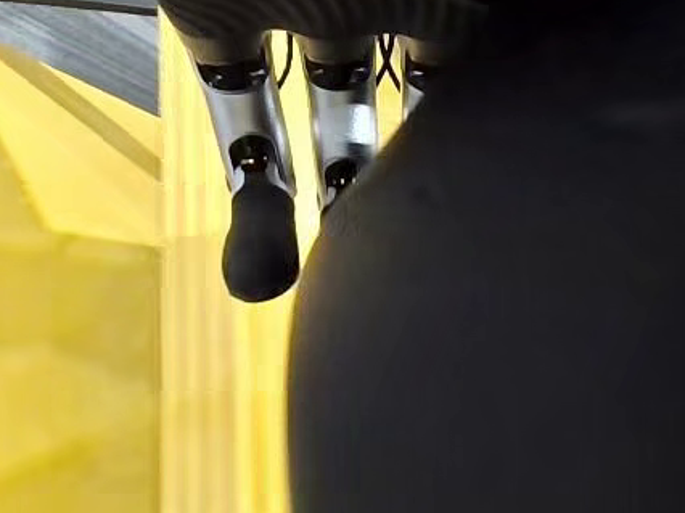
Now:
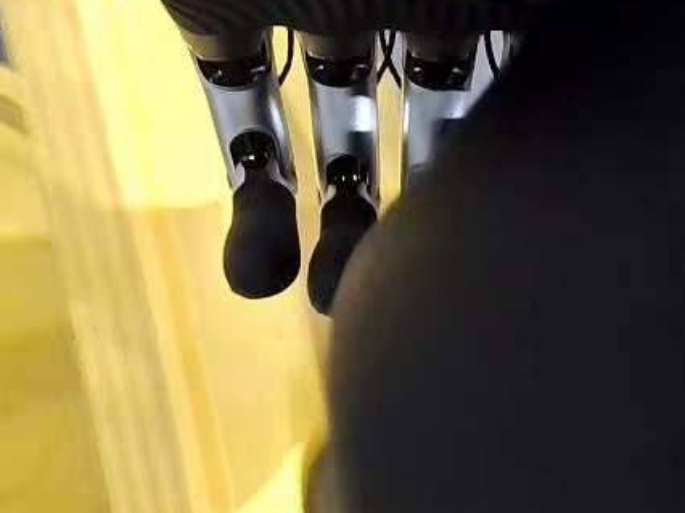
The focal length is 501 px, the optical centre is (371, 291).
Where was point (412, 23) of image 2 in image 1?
on the gripper
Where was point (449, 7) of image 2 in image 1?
on the gripper
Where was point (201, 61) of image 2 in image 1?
on the gripper
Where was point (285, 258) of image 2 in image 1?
on the gripper
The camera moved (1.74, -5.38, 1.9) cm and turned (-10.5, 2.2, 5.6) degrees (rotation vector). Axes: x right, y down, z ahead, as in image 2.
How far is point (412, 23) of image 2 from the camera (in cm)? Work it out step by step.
In image 1: it moves with the camera, so can't triangulate
Depth ≈ 7.6 cm
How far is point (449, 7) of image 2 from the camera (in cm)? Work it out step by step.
In image 1: it moves with the camera, so can't triangulate
Depth ≈ 7.2 cm
